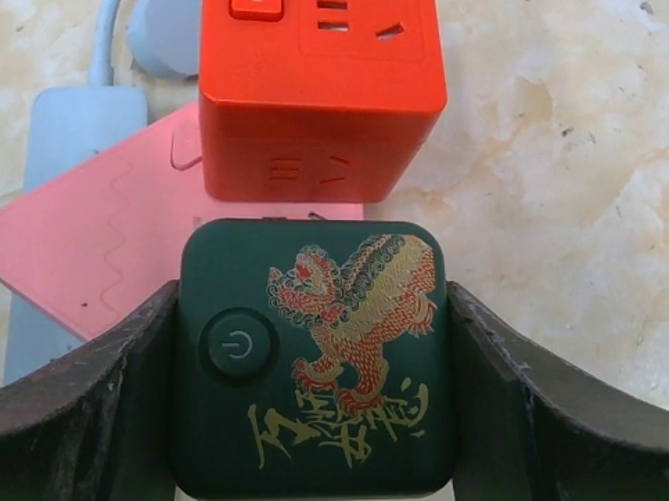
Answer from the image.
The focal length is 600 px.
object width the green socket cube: 5.4 centimeters
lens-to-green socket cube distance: 11.4 centimeters
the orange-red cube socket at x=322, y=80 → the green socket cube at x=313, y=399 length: 7.1 centimeters
